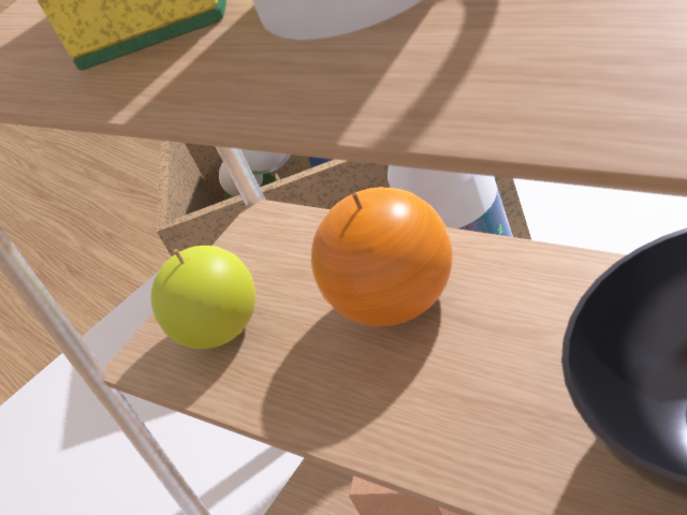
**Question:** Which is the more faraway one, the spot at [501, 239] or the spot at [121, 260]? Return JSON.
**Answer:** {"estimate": "spot at [121, 260]"}

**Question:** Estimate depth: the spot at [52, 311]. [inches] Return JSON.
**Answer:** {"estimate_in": 23.4}

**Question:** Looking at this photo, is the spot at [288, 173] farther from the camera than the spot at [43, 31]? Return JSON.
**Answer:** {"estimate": true}

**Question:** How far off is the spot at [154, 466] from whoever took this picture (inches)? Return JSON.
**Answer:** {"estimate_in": 26.9}

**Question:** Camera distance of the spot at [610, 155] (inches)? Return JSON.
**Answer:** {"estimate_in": 10.8}

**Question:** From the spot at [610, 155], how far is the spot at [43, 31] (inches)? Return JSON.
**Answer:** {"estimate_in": 13.0}

